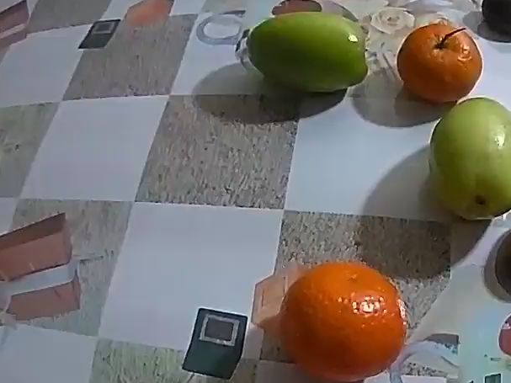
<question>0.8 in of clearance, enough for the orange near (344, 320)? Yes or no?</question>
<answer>No.</answer>
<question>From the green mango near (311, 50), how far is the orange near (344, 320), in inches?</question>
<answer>5 in.</answer>
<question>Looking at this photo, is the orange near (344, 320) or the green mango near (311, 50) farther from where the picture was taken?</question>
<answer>The green mango.</answer>
